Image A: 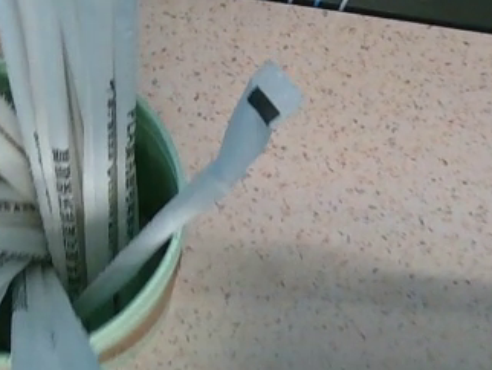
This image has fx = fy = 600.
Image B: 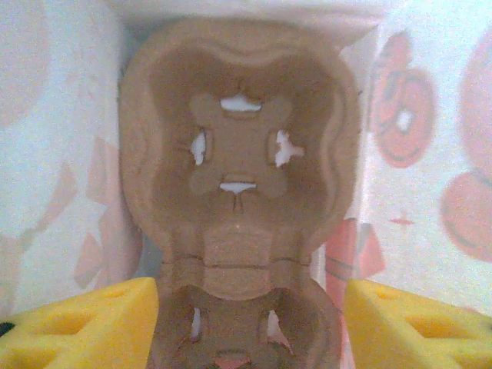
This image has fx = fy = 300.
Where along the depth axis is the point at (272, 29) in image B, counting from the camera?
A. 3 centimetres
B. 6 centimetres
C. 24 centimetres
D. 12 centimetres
D. 12 centimetres
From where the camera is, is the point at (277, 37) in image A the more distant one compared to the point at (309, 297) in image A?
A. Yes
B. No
A. Yes
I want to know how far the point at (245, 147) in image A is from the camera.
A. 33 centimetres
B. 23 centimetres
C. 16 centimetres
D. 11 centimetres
C. 16 centimetres
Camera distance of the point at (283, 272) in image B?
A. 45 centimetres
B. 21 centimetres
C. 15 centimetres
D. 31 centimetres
C. 15 centimetres
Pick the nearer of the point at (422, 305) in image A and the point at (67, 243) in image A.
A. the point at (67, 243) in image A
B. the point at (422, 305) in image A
A. the point at (67, 243) in image A
